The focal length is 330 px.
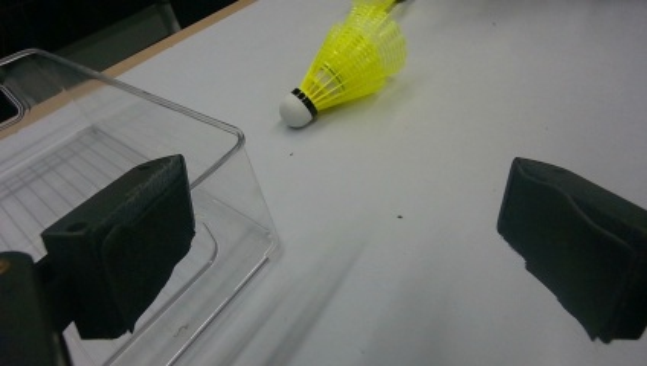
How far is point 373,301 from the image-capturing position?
0.160 meters

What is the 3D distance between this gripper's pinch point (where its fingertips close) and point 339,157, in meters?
0.127

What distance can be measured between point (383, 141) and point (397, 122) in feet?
0.080

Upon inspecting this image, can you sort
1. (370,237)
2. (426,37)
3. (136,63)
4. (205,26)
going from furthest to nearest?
(205,26) > (136,63) > (426,37) > (370,237)

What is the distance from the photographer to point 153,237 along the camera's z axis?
7.4 cm

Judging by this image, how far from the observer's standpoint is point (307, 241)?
0.623 ft

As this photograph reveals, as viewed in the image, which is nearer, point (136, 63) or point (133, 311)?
point (133, 311)

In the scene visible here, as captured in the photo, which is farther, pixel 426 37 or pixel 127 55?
pixel 127 55

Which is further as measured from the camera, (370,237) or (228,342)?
(370,237)

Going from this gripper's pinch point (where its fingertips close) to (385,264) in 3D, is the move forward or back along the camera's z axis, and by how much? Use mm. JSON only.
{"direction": "forward", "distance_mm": 61}

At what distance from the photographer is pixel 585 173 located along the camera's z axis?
7.70 inches

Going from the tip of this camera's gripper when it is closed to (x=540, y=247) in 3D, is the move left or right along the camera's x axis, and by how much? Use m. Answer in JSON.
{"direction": "right", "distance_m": 0.041}

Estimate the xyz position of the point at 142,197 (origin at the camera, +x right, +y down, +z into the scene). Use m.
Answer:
(-0.040, 0.003, 0.072)

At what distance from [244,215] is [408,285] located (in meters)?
0.086

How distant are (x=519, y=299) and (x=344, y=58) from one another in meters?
0.197

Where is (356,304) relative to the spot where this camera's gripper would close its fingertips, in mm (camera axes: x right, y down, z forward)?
(6, 57, 49)

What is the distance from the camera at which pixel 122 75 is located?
0.396 metres

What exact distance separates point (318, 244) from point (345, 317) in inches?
1.77

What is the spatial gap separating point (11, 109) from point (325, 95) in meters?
0.270

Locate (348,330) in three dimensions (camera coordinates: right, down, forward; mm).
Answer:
(11, 68, 152)

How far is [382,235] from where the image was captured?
18.6 cm

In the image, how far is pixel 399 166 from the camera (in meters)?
0.222

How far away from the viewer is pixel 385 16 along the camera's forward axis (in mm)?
267

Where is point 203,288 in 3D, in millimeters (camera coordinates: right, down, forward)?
(-64, 56, 176)

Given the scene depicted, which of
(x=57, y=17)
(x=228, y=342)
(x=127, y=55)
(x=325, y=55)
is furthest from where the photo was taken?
(x=127, y=55)

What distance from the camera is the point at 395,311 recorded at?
0.155 m

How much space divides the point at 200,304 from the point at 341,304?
0.073 metres
